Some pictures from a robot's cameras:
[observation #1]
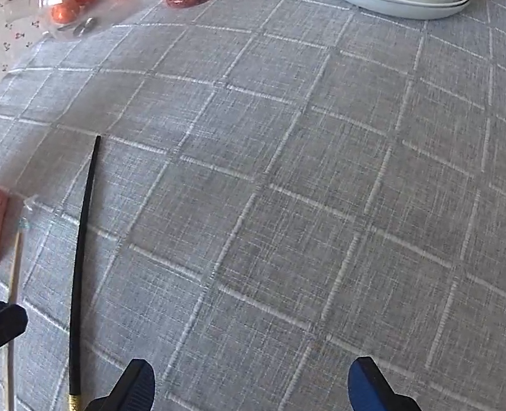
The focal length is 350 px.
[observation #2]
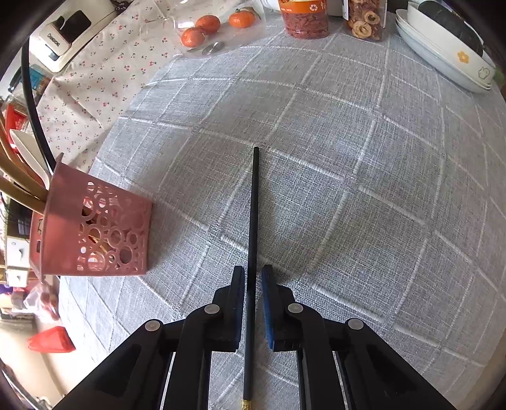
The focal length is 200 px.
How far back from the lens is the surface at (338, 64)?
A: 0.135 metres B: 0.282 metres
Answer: A
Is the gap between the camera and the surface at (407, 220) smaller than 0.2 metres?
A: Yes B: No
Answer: A
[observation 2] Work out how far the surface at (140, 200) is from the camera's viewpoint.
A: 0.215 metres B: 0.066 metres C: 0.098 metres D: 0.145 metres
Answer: D
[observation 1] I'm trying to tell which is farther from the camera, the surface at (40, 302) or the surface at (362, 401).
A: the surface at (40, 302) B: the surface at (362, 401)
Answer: A
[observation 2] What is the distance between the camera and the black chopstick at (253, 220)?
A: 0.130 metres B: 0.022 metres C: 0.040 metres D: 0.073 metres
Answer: A
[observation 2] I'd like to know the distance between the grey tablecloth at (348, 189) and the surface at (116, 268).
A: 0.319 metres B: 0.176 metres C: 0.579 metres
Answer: B
